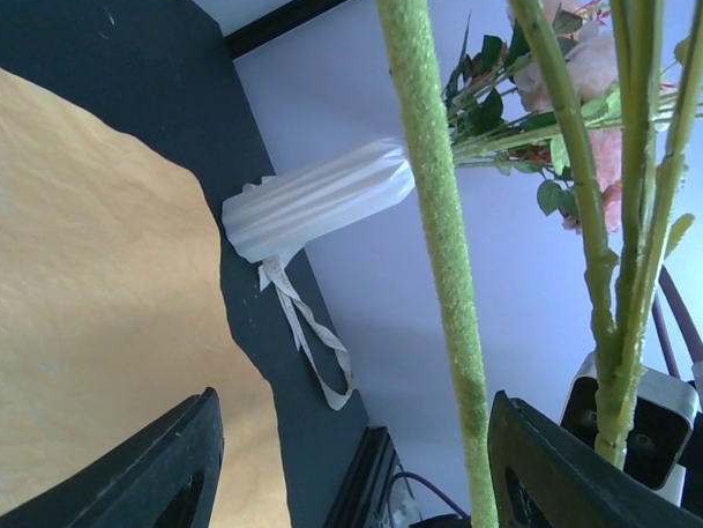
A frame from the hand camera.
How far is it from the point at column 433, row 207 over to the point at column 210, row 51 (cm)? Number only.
69.9
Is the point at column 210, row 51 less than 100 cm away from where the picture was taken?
Yes.
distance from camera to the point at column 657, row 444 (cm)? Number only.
16.9
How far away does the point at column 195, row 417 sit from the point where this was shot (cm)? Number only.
8.1
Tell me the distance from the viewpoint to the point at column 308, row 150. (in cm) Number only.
78.9
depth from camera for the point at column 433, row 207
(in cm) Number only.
7.5
